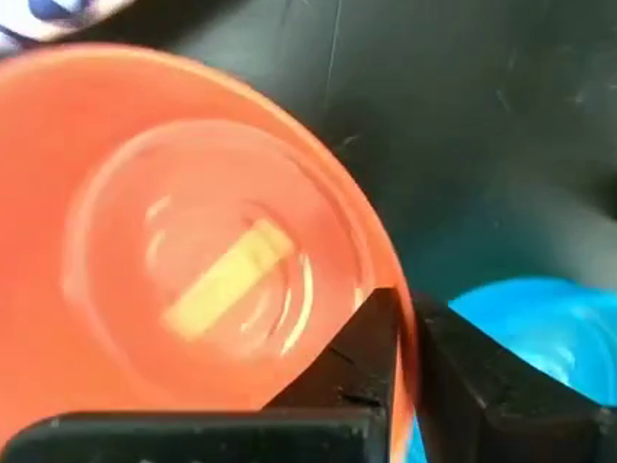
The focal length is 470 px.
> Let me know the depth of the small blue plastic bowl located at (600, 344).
154 millimeters
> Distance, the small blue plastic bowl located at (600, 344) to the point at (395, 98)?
110 millimeters
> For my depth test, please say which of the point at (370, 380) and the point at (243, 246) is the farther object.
the point at (243, 246)
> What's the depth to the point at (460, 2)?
140 millimeters
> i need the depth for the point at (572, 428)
35 millimeters
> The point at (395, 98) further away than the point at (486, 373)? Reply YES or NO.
YES
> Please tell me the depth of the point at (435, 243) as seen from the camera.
154 millimeters
